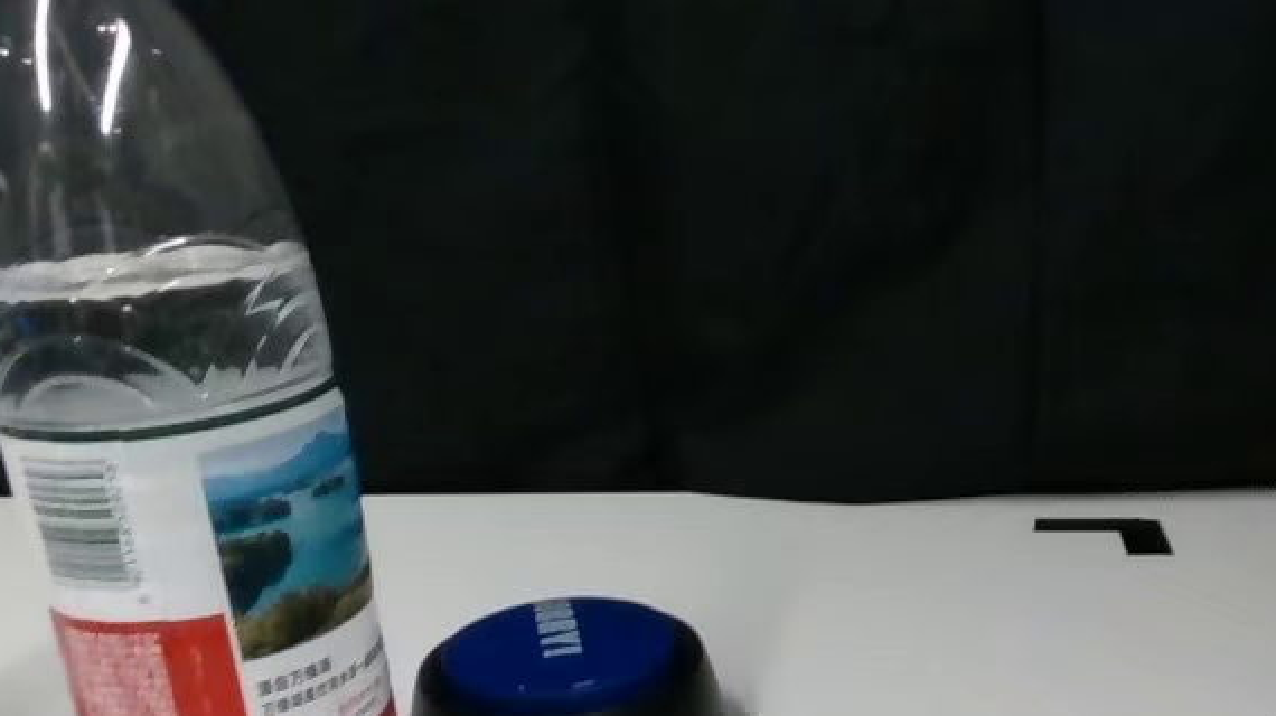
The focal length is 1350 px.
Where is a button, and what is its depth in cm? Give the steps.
Position in the image: (556, 705)
Edge pixels: (413, 712), (717, 712)
Size in pixels = 717 - 413 = 304 px
True size ~ 8.1 cm
Distance = focal length * true size / size in pixels = 1350 * 8.1 / 304 = 36.0 cm
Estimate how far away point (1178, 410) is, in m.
0.546
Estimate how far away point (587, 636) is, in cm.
36.7
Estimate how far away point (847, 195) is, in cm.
53.1
